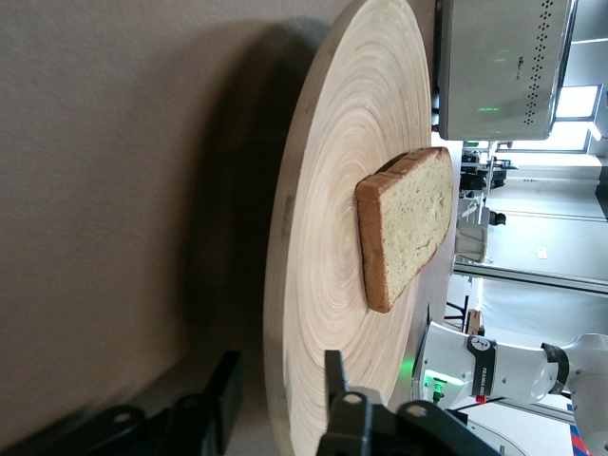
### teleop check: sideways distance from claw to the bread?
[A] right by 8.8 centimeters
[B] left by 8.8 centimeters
[A]

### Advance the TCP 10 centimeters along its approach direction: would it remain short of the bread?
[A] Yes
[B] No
[A]

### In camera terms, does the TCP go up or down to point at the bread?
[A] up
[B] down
[A]

